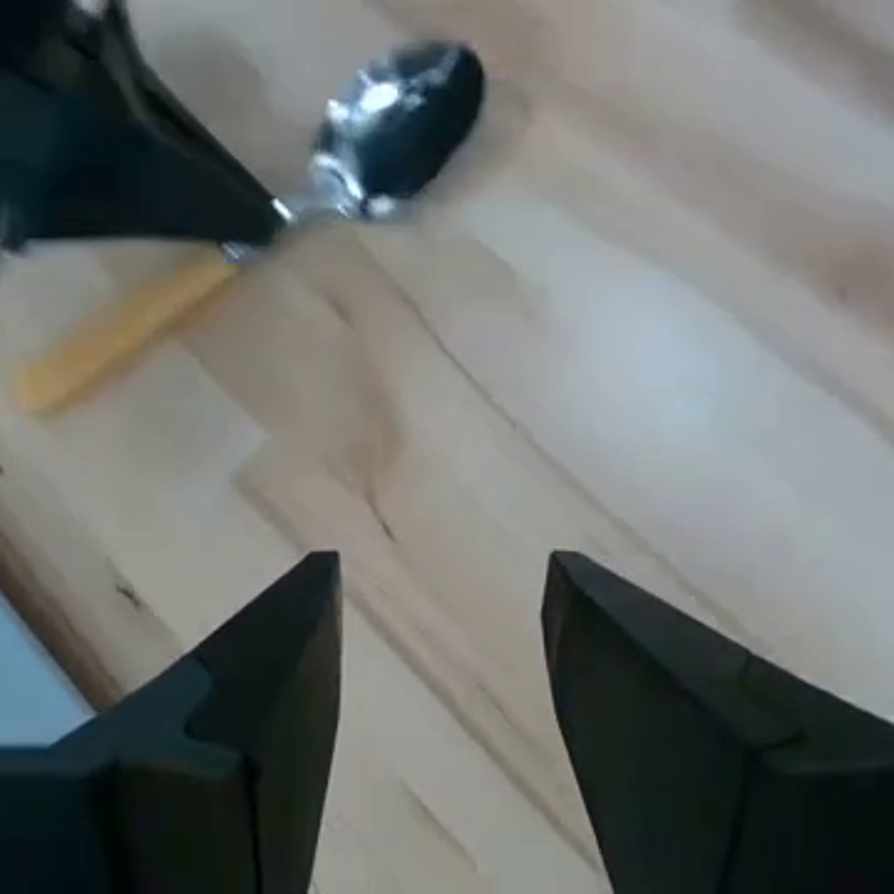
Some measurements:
### If a detector's box slid from the orange handle seen at x=78, y=363 onto the spoon seen at x=403, y=112 by mistake, did it slide right or left?
Right

### Would moving the spoon seen at x=403, y=112 leftward in the camera view bring it horizontally closer to the orange handle seen at x=78, y=363?
Yes

